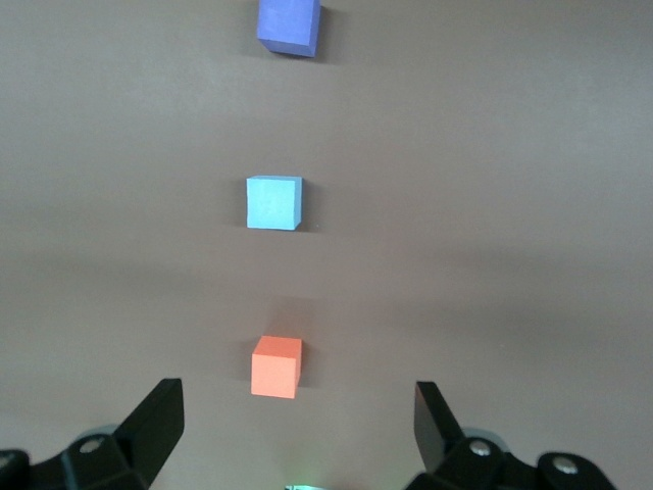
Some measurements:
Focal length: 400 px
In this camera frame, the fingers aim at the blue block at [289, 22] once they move up.
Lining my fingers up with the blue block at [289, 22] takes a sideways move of 30mm left.
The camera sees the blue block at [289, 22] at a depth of 433mm.
